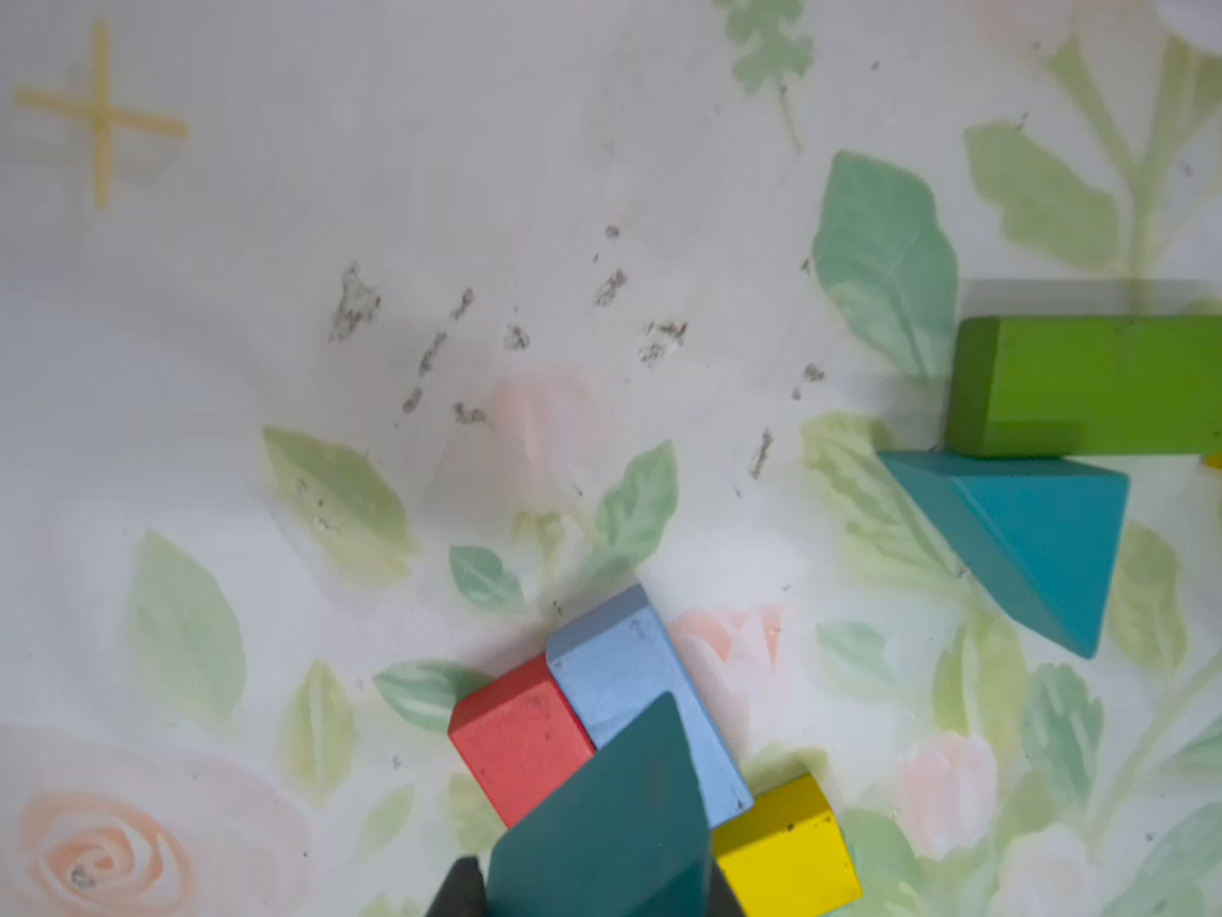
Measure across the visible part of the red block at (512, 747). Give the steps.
Actual span ≈ 2.9 cm
Opposite edges: (471, 772), (573, 712)
Span in the image = √((573 − 471)² + (772 − 712)²) = 118 px
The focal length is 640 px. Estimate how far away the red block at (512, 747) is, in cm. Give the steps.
Distance = focal length × actual span ÷ span in the image = 640 × 2.9 ÷ 118 = 15.7 cm
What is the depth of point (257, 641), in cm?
16.3
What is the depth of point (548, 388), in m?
0.15
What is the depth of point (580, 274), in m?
0.15
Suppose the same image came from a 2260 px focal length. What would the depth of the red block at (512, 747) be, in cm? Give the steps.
Distance = focal length × actual span ÷ span in the image = 2260 × 2.9 ÷ 118 = 55.5 cm
